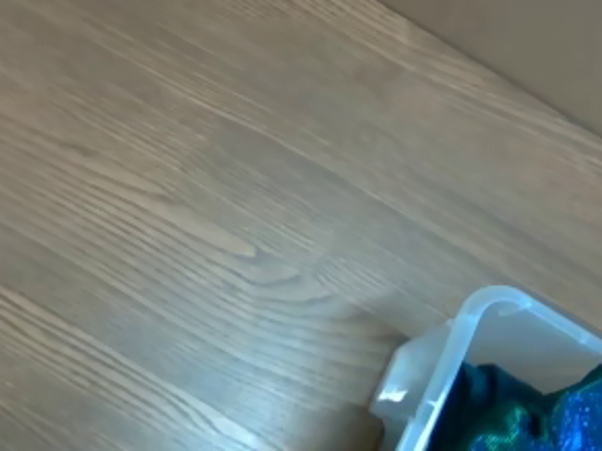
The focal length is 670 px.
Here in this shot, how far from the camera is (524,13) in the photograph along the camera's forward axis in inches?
22.19

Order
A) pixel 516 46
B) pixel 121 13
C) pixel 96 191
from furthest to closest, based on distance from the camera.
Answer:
pixel 516 46 > pixel 121 13 > pixel 96 191

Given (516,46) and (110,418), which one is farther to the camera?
(516,46)

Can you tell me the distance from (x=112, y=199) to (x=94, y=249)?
0.04 metres

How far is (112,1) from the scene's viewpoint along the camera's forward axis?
1.802 ft

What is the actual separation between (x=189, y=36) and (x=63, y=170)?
0.513ft

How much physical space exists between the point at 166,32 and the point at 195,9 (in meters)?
0.03

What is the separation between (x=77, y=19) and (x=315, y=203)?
24.4cm

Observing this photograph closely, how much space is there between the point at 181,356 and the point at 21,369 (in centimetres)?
11.5

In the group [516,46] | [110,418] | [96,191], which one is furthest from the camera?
[516,46]

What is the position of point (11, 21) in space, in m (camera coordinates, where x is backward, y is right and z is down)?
(-0.521, -0.231, -0.163)

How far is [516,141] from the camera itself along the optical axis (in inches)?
24.37

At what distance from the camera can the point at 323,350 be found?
52.1 cm

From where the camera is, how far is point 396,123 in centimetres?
59.0

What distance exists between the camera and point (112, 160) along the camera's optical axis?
514mm

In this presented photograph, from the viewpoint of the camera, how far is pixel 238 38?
1.874ft

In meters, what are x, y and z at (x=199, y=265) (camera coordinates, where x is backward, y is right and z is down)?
(-0.511, -0.079, 0.031)

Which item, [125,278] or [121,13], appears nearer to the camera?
[125,278]

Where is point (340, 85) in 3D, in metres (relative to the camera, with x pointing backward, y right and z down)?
(-0.585, 0.031, -0.118)

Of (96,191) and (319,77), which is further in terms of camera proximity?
(319,77)

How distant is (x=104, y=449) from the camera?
0.46 meters

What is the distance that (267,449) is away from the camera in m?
0.49

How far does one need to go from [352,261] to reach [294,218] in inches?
2.28
